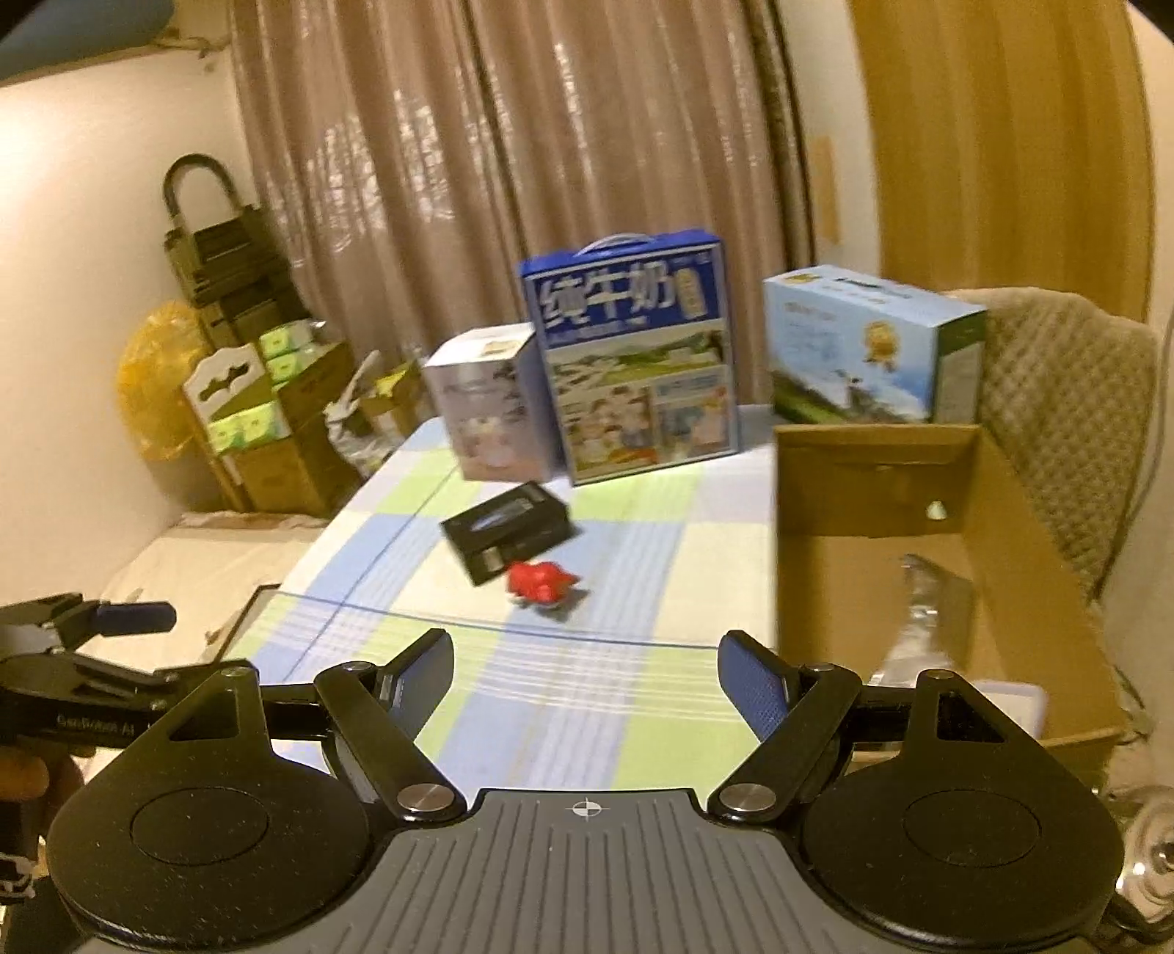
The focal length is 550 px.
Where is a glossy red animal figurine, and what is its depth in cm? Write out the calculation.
Pixel: (544, 584)
Opposite edges: (507, 584), (574, 584)
Apparent span = 574 − 507 = 67 px
Real span ≈ 6.9 cm
Depth = focal length × real span / apparent span = 550 × 6.9 / 67 = 56.6 cm
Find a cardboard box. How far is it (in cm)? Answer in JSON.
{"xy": [858, 492], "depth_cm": 49.7}
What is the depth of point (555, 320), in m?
0.59
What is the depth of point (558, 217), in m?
1.50
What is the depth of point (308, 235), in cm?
171.5
